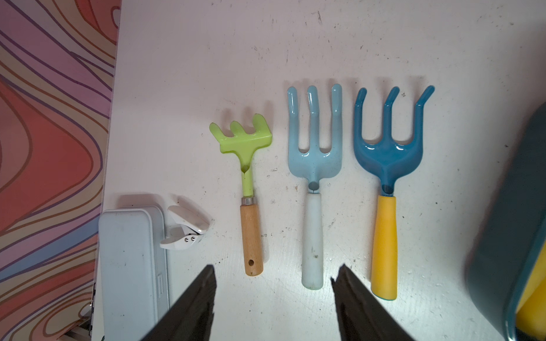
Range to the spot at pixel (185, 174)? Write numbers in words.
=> twenty-eight centimetres
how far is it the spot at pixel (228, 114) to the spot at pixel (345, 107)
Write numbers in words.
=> fifteen centimetres
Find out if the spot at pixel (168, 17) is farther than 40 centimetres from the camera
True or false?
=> false
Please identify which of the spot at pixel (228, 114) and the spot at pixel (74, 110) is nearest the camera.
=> the spot at pixel (228, 114)
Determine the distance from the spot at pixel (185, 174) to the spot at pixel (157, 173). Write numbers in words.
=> five centimetres
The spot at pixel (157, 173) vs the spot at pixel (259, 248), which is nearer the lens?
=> the spot at pixel (259, 248)
